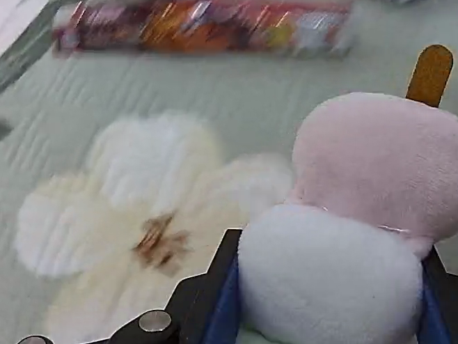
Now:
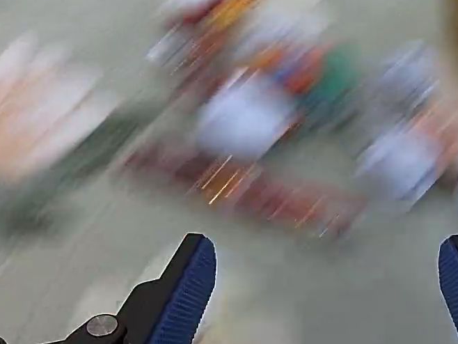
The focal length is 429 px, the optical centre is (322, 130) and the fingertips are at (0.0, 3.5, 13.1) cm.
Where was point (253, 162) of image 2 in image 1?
out of view
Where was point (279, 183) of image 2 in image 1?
[243, 9]
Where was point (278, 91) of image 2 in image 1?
out of view
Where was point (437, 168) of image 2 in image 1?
out of view
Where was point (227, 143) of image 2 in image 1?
out of view
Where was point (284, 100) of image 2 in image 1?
out of view
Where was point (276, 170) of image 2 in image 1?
out of view
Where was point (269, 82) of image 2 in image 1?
out of view
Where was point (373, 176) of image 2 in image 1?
out of view
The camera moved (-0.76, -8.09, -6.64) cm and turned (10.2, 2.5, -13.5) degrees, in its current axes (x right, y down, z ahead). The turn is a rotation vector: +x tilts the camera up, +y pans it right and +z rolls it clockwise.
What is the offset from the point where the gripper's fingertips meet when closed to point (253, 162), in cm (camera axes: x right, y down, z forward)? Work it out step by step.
In image 1: out of view, so can't triangulate
Estimated depth: about 32.1 cm
Right of the camera = (x - centre x) * depth / focal length = (253 - 322) * 32.1 / 429 = -5.2 cm
Down from the camera = (y - centre y) * depth / focal length = (162 - 130) * 32.1 / 429 = 2.4 cm
From the fingertips = (right, down, depth) - fingertips = (-5.2, 2.4, 32.1) - (0.0, 3.5, 13.1) = (-5.2, -1.1, 19.0) cm
Is that point where the fingertips would close? no
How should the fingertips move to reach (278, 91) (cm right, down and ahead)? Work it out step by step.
In image 1: out of view, so can't triangulate
Estimated depth: about 34.1 cm
Right of the camera = (x - centre x) * depth / focal length = (278 - 322) * 34.1 / 429 = -3.5 cm
Down from the camera = (y - centre y) * depth / focal length = (91 - 130) * 34.1 / 429 = -3.1 cm
From the fingertips = (right, down, depth) - fingertips = (-3.5, -3.1, 34.1) - (0.0, 3.5, 13.1) = (-3.5, -6.6, 21.0) cm
Is that point where the fingertips would close? no
